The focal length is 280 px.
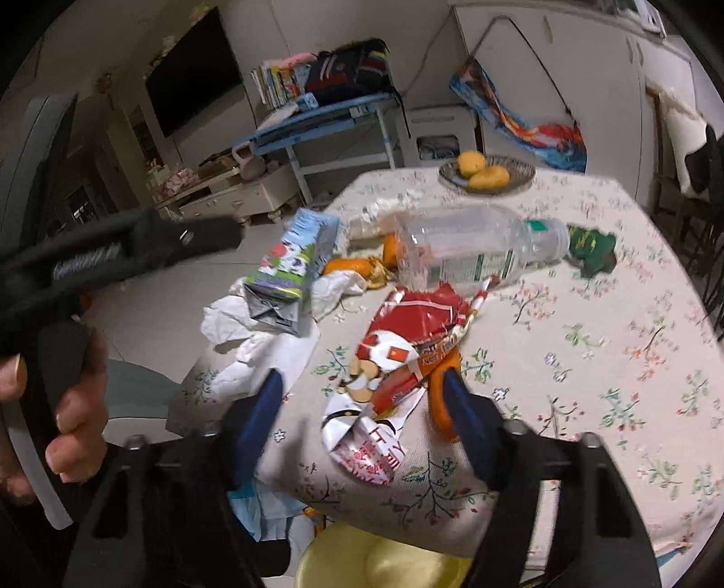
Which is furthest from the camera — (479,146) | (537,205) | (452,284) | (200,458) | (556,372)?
(479,146)

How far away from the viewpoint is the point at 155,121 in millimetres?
1703

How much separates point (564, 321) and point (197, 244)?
0.770 ft

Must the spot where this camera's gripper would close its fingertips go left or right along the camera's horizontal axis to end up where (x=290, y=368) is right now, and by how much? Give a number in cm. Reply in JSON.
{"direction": "left", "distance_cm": 5.4}

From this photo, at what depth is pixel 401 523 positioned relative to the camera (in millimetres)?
109

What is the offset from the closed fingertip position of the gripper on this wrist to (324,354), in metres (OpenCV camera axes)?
(-0.030, 0.002, 0.080)

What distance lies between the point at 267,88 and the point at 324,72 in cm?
55.2

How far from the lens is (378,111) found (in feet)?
3.429

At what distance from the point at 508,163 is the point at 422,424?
43.3 cm

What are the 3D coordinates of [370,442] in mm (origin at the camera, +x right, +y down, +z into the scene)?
(4, 60, 111)

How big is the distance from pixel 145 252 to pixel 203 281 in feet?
5.113

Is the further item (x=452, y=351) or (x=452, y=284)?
(x=452, y=284)

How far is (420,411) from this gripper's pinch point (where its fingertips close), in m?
0.051

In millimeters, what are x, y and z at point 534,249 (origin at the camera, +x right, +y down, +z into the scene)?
(144, -46, 197)

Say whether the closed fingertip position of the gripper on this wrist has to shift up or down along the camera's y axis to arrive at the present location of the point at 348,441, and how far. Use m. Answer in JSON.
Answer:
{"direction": "down", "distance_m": 0.025}

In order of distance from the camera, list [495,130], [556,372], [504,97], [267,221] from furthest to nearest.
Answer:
[267,221] → [495,130] → [504,97] → [556,372]

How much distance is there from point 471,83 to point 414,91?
0.406m

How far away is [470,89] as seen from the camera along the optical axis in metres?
0.788

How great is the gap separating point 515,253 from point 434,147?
1.145 meters

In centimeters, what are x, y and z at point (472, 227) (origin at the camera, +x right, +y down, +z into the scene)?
(8.0, -5.5, 18.5)

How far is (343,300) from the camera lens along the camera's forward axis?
0.250m

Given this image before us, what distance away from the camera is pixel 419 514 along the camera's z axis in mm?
109

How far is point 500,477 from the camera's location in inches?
2.41

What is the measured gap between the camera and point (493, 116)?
32.73 inches

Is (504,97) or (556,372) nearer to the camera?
(556,372)

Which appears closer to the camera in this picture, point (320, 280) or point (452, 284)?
point (452, 284)

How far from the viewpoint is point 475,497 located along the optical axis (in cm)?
10.8
